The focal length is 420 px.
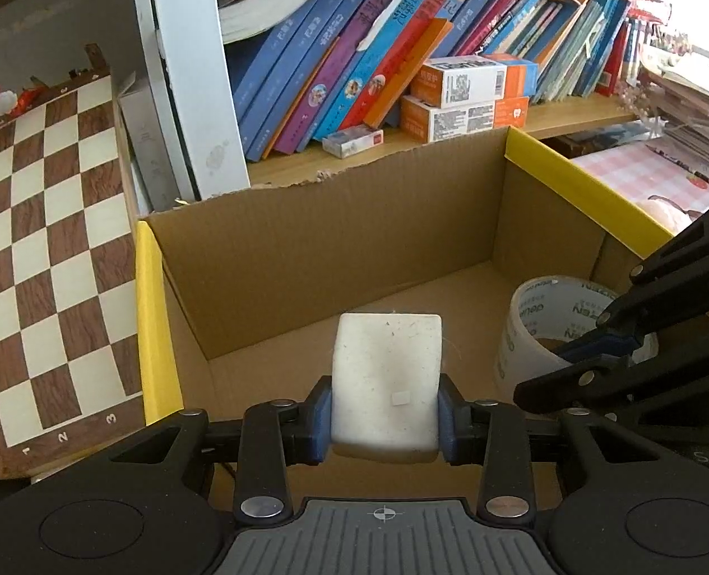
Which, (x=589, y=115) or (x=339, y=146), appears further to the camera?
(x=589, y=115)

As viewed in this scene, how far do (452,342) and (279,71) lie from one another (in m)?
0.279

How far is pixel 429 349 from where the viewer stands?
0.465ft

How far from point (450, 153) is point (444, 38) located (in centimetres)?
24.2

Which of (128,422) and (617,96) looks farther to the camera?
(617,96)

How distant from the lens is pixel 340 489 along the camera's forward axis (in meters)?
0.207

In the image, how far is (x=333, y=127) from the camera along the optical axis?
400mm

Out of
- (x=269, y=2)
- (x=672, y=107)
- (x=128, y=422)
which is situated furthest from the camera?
(x=672, y=107)

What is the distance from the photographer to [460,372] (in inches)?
10.10

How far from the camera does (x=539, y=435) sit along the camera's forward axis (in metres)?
0.087

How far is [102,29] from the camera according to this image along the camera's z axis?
36.3cm

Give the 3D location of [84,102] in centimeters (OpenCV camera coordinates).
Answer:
(-21.2, -14.1, 25.2)

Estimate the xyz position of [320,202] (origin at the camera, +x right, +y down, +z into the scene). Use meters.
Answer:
(-0.019, -0.047, 0.230)

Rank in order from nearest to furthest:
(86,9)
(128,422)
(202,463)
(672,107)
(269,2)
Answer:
(202,463) < (128,422) < (269,2) < (86,9) < (672,107)

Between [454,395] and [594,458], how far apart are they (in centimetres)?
5.8

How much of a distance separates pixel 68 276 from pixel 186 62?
0.498 ft

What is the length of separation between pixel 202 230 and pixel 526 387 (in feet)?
0.577

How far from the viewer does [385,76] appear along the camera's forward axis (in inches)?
15.33

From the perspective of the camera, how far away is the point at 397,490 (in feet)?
0.677

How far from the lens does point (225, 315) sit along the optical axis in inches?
9.93

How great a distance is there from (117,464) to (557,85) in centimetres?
62.9

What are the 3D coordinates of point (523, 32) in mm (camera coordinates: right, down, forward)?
(205, -320, 421)

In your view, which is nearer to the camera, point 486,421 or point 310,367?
point 486,421
